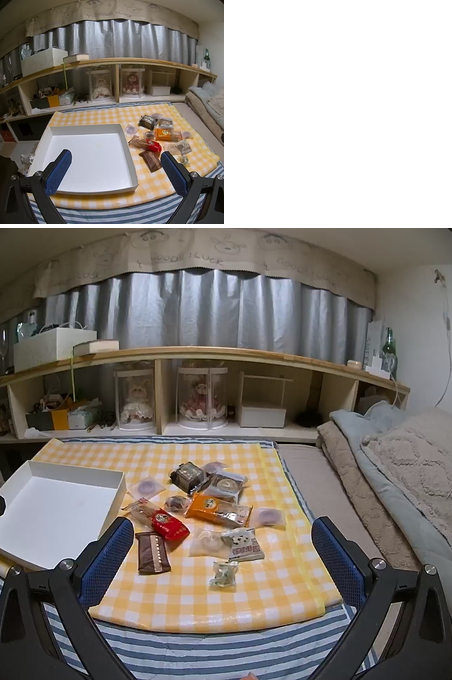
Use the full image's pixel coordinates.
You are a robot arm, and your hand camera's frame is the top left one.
What's the camera-distance offset of the surface at (208,106) beyond the surface at (188,146) (inches)? No need to be exact. Say it as you would aloud.

Seven inches

Does the gap between the lens and the surface at (187,125) exceed 39 inches? Yes or no?

No

Which one is closer to the lens, the surface at (158,133) or the surface at (161,69), in this image?

The surface at (158,133)

What's the spatial distance between the surface at (188,146) and the surface at (77,90) (inches)? No need to be exact. Say it as you would aloud.

Thirty-four inches

How far is the surface at (77,90) from where the picture was taken (inches)? No need to be exact. Say it as you would aloud.

Thirty-five inches

Let me know the depth of the surface at (64,32). (Unit: inches) No need to be exact. Say it as you would aloud.

Twenty-seven inches

How far would I have to move to get from the surface at (161,69) to the surface at (187,125) in a straight line (inches)? No need to be exact. Say it as you would aloud.

Twenty-three inches

